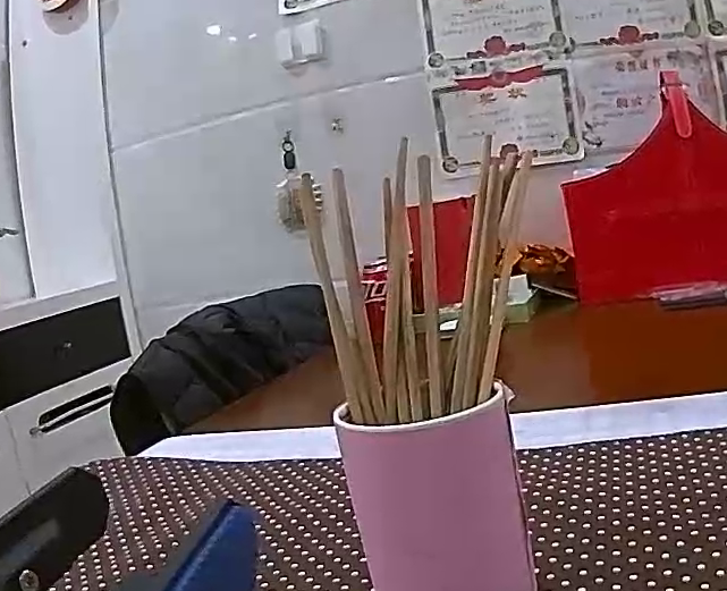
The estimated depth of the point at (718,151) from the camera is 0.97 m.
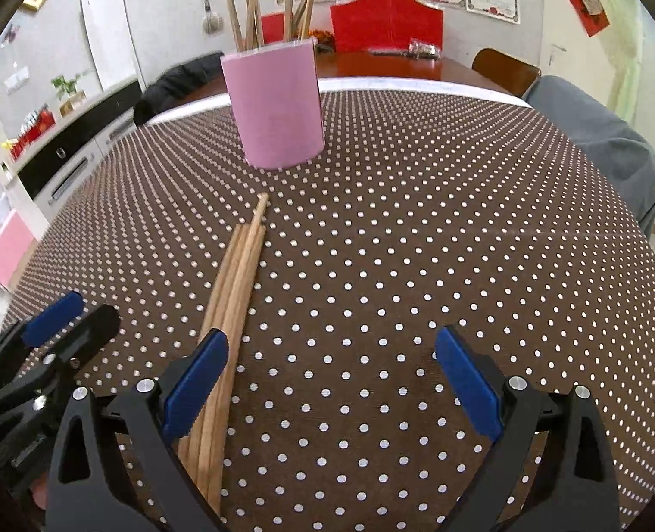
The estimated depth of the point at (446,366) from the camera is 0.10 m.
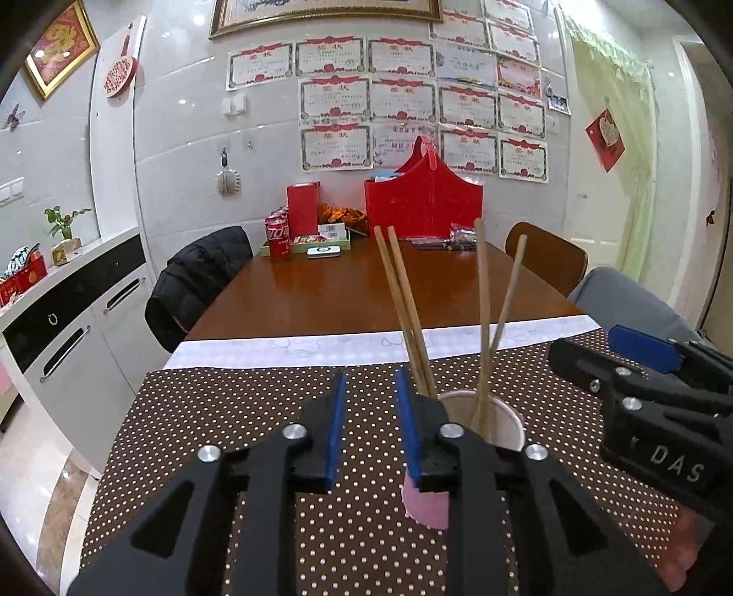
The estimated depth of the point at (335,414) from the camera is 0.09 m.
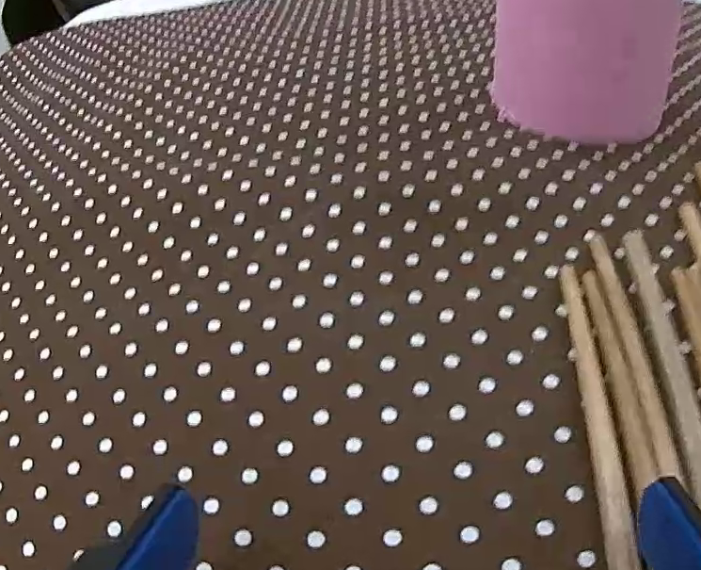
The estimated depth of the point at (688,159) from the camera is 0.21 m.
